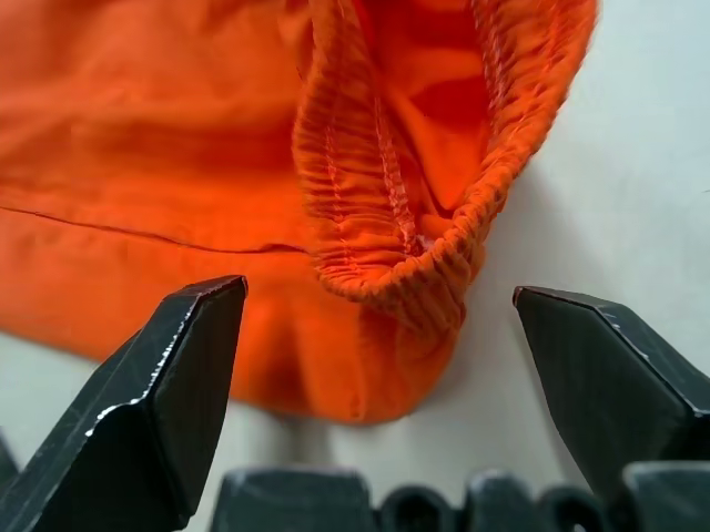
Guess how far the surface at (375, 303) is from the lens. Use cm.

I'd say 8.7cm.

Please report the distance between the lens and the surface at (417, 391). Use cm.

Depth: 10.8cm.

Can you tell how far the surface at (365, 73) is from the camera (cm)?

Somewhere near 10.1cm.

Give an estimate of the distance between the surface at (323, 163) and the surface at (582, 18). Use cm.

The distance is about 5.6cm.

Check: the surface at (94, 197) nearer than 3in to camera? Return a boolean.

false

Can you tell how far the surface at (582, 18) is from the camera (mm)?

Maybe 77mm.

